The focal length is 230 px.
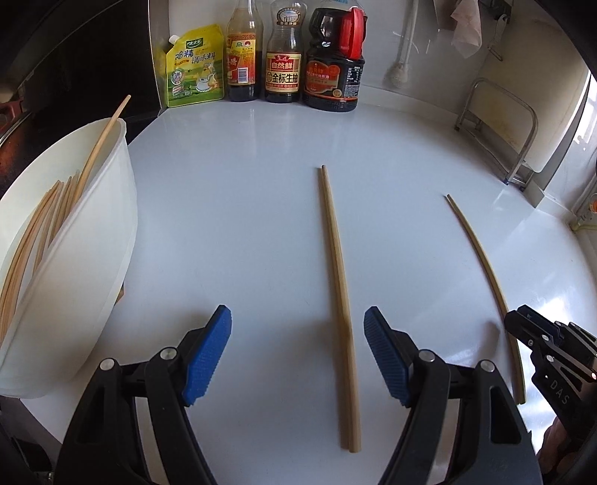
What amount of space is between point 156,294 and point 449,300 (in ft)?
0.705

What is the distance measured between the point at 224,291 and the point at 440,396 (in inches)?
5.12

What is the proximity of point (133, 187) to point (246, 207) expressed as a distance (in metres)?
0.099

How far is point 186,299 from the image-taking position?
0.134 m

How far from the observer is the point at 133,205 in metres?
0.139

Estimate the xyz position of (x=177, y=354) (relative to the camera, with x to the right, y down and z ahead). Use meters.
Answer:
(-0.045, 0.039, 0.070)

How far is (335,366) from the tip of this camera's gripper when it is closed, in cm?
4.1

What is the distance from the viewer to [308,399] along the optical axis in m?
0.106

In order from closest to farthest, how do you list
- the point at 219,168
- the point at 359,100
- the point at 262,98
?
the point at 219,168, the point at 262,98, the point at 359,100

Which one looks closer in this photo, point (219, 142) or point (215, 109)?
point (219, 142)

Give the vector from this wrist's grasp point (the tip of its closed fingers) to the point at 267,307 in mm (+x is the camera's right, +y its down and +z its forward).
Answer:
(-18, 0, 6)

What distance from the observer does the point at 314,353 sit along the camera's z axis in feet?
0.399

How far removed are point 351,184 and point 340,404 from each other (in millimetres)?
189

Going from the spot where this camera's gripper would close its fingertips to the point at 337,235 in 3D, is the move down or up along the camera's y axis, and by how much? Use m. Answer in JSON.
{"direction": "up", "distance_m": 0.046}

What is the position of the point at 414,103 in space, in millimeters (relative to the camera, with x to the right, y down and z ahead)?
(260, -326, 384)

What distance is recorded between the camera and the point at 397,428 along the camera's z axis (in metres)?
0.094

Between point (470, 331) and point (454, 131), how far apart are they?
0.501 meters

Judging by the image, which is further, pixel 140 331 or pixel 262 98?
pixel 262 98

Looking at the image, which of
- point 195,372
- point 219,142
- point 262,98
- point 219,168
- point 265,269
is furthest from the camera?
point 262,98

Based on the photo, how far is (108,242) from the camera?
0.327 feet

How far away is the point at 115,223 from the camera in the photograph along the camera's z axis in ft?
0.346

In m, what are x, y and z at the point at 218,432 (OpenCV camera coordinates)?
(-0.043, 0.099, 0.089)

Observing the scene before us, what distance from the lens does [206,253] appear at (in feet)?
0.512

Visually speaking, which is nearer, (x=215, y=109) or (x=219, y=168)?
(x=219, y=168)

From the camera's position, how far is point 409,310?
0.460ft

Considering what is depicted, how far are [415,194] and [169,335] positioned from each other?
253 mm

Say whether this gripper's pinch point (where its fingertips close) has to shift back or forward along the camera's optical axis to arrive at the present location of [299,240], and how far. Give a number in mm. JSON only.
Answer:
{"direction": "forward", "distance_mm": 38}
